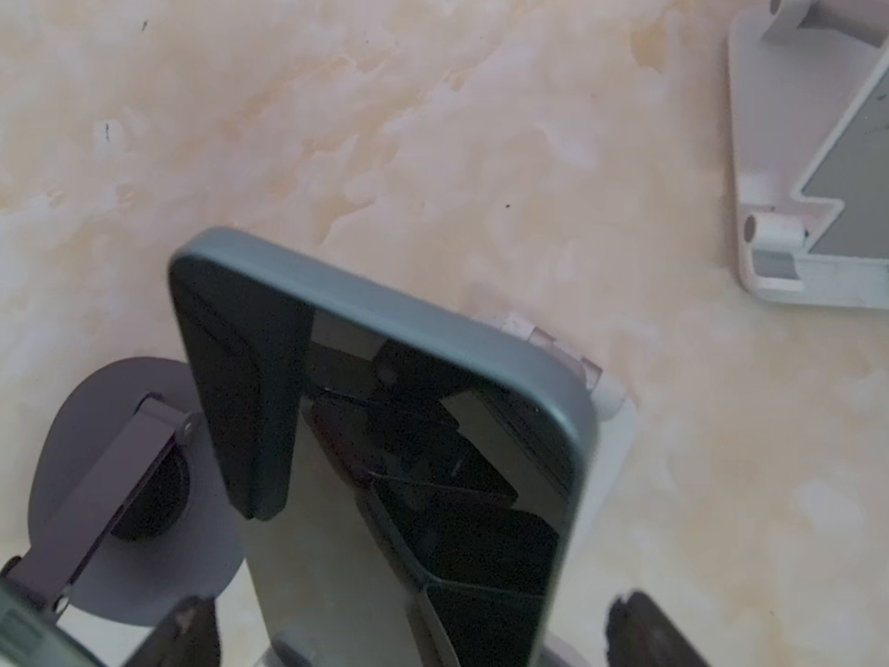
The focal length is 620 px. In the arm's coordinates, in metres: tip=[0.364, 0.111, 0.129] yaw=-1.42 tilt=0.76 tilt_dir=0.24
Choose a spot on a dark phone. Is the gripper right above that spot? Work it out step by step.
Dark phone: at (390, 489)
Spot straight below the gripper: (411, 604)
Offset right in the image ≈ -0.001 m
Offset up in the image ≈ 0.019 m
Image right, in the arm's axes = (cos(yaw), sin(yaw)) = (cos(-1.42), sin(-1.42)) = (0.150, -0.989)
Image up, in the arm's axes = (-sin(yaw), cos(yaw)) = (0.989, 0.150)
Move = offset right × image right + offset up × image up = -0.001 × (0.150, -0.989) + 0.019 × (0.989, 0.150) = (0.019, 0.004) m
Goal = tip + move = (0.364, 0.111) + (0.019, 0.004) = (0.383, 0.115) m
Distance to move = √(0.019² + 0.004²) = 0.019 m
Lined up (within 0.02 m)? 0.019 < 0.02, so yes
